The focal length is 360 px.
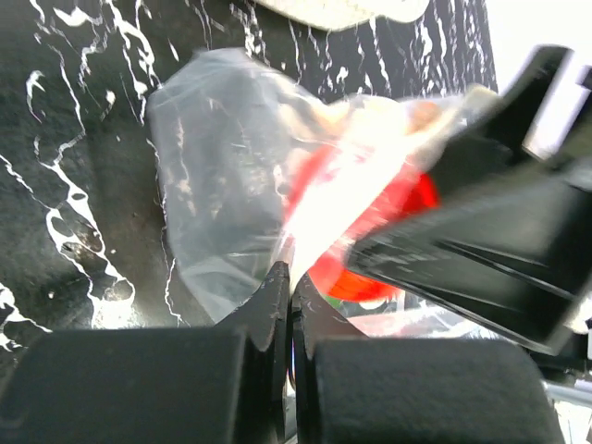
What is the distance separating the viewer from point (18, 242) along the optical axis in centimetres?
18.9

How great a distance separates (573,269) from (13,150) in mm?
261

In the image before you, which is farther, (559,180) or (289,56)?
(289,56)

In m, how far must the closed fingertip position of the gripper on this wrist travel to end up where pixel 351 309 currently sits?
0.224

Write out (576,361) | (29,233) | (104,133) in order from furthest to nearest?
(576,361), (104,133), (29,233)

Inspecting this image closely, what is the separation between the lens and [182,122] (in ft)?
0.822

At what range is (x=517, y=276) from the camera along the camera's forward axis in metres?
0.129

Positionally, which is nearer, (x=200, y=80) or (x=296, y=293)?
(x=296, y=293)

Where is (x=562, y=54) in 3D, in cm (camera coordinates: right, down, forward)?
(12.5, -8.1, 16.8)

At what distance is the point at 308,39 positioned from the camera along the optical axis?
0.343 m

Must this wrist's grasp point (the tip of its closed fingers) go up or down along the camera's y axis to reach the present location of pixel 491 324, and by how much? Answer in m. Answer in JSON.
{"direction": "down", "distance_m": 0.018}

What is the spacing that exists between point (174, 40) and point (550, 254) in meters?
0.259

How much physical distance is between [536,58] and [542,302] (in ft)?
0.398

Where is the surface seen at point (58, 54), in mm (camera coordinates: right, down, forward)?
(-138, -99, 206)

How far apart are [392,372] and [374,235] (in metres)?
0.111

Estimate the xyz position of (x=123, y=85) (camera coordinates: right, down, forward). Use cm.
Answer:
(-11.1, -8.9, 22.9)

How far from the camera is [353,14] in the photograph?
1.005ft

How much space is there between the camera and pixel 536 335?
129 millimetres

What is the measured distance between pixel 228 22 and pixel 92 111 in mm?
133

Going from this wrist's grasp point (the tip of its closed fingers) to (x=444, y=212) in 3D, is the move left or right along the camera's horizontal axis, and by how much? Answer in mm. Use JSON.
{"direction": "right", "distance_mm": 55}

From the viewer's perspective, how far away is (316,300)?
10.6 cm

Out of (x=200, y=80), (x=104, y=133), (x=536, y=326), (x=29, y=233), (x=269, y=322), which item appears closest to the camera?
(x=269, y=322)

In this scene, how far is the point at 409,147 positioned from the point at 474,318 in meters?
0.084

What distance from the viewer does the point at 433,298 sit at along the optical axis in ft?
0.461

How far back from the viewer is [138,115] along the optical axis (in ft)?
0.767

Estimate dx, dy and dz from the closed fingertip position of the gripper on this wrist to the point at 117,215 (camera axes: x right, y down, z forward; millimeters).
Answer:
(-109, -26, 73)

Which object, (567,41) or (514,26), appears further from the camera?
(514,26)
